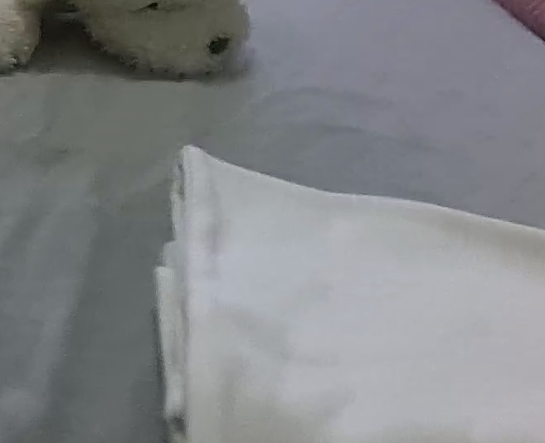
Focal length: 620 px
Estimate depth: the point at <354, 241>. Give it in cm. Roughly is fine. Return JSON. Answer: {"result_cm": 25}
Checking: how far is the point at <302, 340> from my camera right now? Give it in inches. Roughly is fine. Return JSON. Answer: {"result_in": 7}
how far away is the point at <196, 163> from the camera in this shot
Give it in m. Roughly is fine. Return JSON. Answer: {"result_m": 0.24}
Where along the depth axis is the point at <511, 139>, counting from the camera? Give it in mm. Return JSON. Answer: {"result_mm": 449}
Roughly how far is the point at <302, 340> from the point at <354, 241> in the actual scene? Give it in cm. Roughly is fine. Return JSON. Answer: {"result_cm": 7}
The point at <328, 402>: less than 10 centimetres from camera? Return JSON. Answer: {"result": false}
